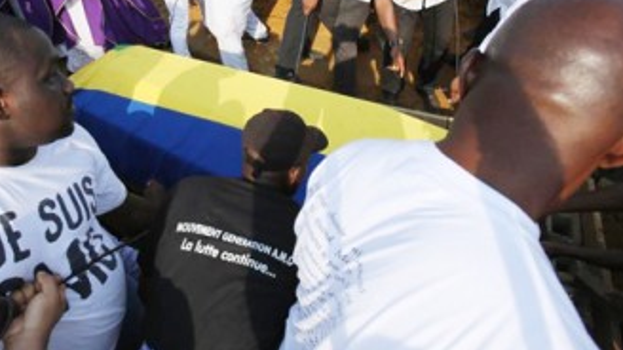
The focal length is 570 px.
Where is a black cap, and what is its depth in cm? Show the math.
Position in the image: (282, 139)
Edges: (242, 136), (325, 145)
Apparent span = sqrt((325 - 242)^2 + (145 - 136)^2) = 83 px
Physical span ≈ 27.5 cm
Depth = focal length * physical span / apparent span = 570 * 27.5 / 83 = 188.9 cm
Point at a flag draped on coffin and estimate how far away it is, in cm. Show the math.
Position in the image: (206, 115)
Edges: (76, 107), (441, 130)
Apparent span = sqrt((441 - 76)^2 + (130 - 107)^2) = 366 px
Physical span ≈ 172.9 cm
Depth = focal length * physical span / apparent span = 570 * 172.9 / 366 = 269.3 cm
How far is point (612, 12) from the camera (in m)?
1.22
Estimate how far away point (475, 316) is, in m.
1.06
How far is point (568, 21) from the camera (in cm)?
122.3
